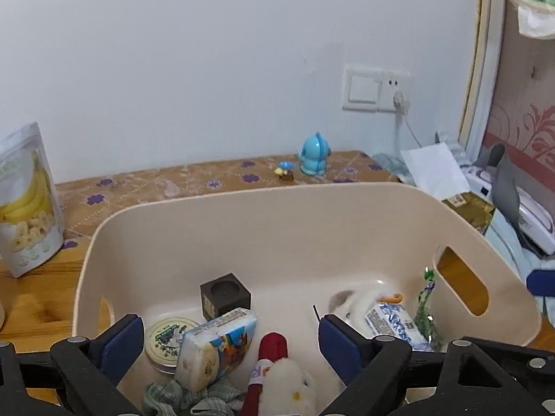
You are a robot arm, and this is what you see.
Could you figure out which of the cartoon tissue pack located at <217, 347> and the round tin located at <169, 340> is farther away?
the round tin
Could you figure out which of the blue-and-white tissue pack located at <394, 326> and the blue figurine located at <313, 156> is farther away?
the blue figurine
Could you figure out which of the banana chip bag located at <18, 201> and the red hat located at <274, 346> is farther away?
the banana chip bag
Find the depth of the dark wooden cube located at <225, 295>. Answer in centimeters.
29.6 centimeters
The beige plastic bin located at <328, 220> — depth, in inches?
12.4 inches
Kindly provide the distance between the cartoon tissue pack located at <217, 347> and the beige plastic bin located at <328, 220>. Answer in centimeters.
15.6 centimeters
